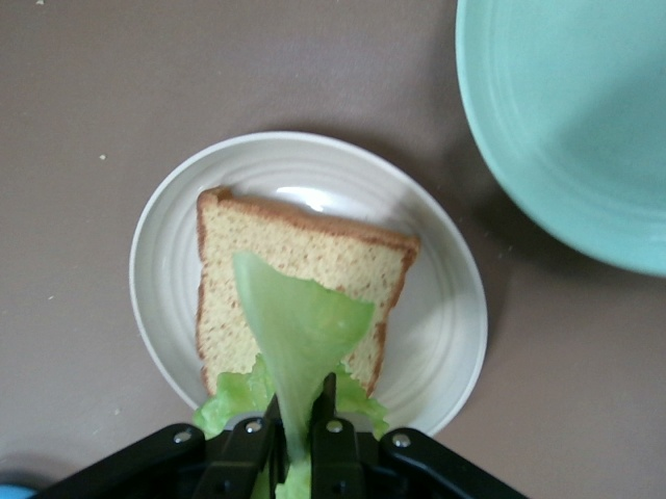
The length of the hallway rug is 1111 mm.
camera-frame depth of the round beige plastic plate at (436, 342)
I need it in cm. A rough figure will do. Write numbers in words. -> twenty-two centimetres
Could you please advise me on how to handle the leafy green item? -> Please grip it lightly so that it doesn't tear or get crushed.
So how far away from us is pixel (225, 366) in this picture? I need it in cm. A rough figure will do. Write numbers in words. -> twenty-four centimetres
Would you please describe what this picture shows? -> A black gripper holds a leafy green piece of lettuce over a slice of bread on a pale round plate, with part of a turquoise dish at the upper right.
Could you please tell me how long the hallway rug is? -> It is 1111 mm long.
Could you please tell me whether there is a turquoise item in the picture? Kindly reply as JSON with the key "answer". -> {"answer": "yes"}
